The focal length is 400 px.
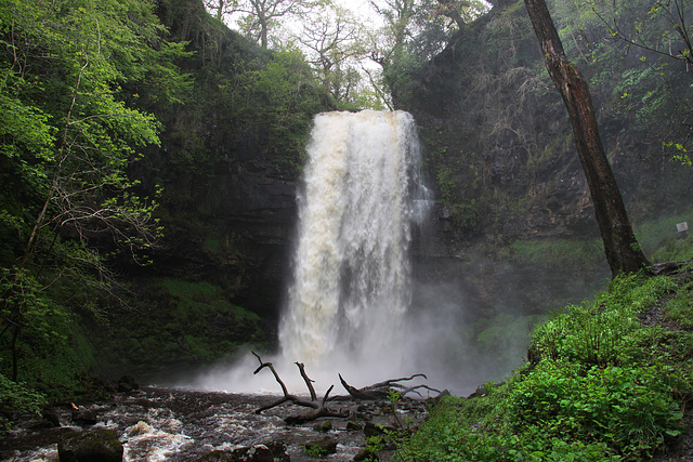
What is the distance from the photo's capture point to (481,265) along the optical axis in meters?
16.2

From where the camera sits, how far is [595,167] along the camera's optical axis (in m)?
8.01

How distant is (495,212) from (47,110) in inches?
597

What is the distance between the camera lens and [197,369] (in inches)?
561

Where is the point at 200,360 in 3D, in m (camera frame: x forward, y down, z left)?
(14.58, 4.68, 5.25)

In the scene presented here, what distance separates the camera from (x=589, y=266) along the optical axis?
14500mm

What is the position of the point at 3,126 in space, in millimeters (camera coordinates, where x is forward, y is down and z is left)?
(6914, -1794, 5855)

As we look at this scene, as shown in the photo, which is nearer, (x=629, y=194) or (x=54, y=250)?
(x=54, y=250)

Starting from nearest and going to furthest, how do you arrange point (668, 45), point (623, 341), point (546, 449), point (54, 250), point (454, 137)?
point (546, 449) < point (623, 341) < point (54, 250) < point (668, 45) < point (454, 137)

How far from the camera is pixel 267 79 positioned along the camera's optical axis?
1728 centimetres

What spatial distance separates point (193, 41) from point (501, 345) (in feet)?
57.6

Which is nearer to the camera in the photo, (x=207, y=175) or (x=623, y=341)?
(x=623, y=341)

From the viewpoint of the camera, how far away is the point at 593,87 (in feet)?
48.0

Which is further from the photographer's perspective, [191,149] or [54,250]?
[191,149]

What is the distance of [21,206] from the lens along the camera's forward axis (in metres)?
9.23

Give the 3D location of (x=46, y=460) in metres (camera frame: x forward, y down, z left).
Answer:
(5.44, 3.09, 4.04)

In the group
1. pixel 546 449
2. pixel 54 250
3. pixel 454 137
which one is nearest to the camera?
pixel 546 449

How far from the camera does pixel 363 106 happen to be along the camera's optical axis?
27.6 m

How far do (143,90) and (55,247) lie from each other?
8.71 meters

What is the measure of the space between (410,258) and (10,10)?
13417 mm

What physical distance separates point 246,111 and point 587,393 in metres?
16.3

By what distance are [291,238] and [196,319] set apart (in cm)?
470

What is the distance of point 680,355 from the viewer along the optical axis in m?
4.14
